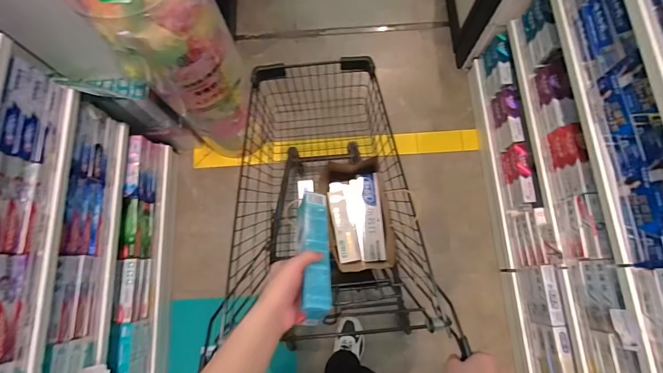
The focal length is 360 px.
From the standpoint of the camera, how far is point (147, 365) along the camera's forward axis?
1.27 meters

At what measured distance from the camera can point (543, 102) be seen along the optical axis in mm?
1193

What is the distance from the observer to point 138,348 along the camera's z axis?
4.058ft

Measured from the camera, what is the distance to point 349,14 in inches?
68.91

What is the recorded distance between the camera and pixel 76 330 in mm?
1025

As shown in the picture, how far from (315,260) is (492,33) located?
51.50 inches

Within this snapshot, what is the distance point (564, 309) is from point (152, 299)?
4.687 feet

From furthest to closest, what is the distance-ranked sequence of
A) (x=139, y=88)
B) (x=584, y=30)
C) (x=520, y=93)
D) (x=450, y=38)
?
(x=450, y=38), (x=520, y=93), (x=139, y=88), (x=584, y=30)

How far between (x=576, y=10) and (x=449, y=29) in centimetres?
83.0

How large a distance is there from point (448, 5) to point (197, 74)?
1.38 metres

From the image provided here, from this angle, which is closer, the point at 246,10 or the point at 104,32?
the point at 104,32

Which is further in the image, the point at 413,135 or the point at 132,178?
the point at 413,135

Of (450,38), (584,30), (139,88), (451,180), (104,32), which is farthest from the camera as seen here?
(450,38)

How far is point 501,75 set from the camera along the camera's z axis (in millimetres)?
1412

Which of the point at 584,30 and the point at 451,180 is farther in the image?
the point at 451,180

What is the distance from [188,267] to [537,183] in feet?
4.62

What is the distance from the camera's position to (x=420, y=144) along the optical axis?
1.62 m

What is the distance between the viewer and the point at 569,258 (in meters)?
1.10

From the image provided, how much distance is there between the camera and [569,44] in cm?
103.2

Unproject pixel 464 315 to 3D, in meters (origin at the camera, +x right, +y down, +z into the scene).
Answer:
(0.570, 0.555, 1.535)

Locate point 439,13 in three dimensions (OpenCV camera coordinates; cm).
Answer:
(54.3, -87.0, 179.9)

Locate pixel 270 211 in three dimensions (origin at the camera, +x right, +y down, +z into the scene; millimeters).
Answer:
(-189, 77, 1107)

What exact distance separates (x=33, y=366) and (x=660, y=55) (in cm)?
157.5
